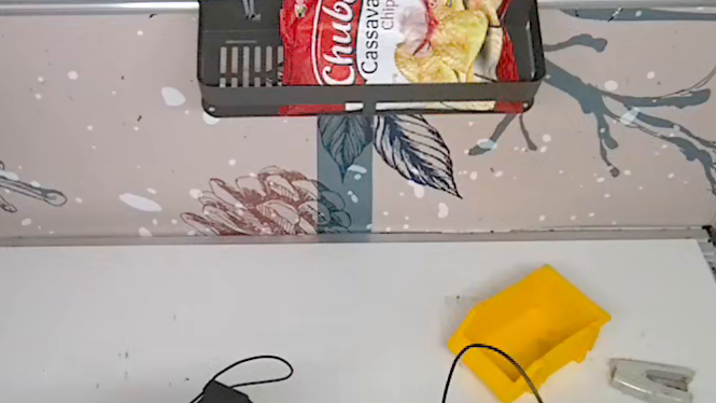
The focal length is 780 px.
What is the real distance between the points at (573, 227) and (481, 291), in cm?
24.7
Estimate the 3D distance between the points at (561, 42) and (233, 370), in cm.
63.7
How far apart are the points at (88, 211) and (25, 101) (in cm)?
21.0
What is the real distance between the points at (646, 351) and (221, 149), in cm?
67.6
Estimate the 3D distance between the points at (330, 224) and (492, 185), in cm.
26.1
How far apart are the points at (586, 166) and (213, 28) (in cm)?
60.6
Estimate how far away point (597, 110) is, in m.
1.116
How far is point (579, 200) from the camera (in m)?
1.230
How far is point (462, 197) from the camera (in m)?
1.231
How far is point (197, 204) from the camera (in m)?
1.229
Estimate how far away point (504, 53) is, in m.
0.900
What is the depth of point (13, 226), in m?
1.250
